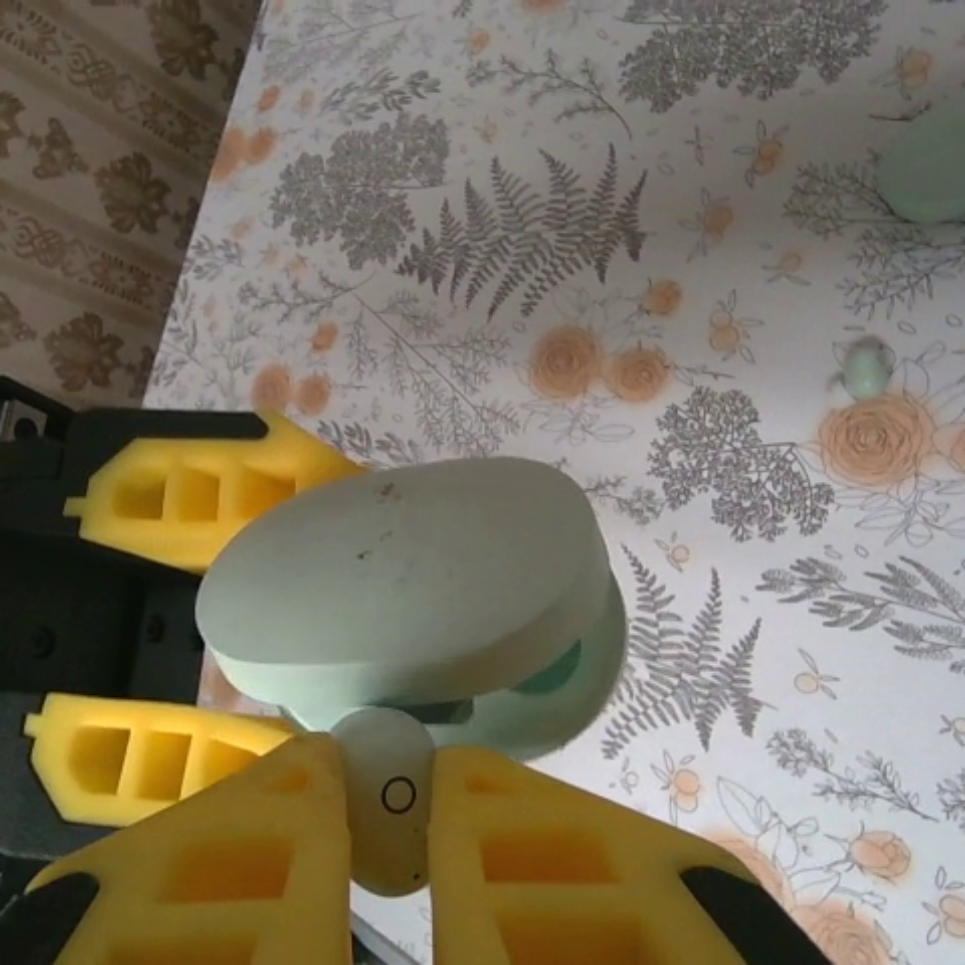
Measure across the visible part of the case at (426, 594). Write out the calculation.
Physical size ~ 6.0 cm
Edges: (211, 566), (619, 621)
Size in the image = sqrt((619 - 211)**2 + (621 - 566)**2) = 412 px
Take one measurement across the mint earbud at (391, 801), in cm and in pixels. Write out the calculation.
Physical size ~ 2.0 cm
Edges: (377, 708), (406, 893)
Size in the image = sqrt((406 - 377)**2 + (893 - 708)**2) = 187 px
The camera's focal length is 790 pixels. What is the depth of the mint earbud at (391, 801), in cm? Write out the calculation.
Distance = focal length * physical size / size in the image = 790 * 2.0 / 187 = 8.4 cm
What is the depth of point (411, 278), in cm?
48.7
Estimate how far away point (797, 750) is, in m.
0.318
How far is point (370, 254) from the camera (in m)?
0.511
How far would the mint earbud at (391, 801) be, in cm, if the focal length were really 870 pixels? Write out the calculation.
Distance = focal length * physical size / size in the image = 870 * 2.0 / 187 = 9.3 cm
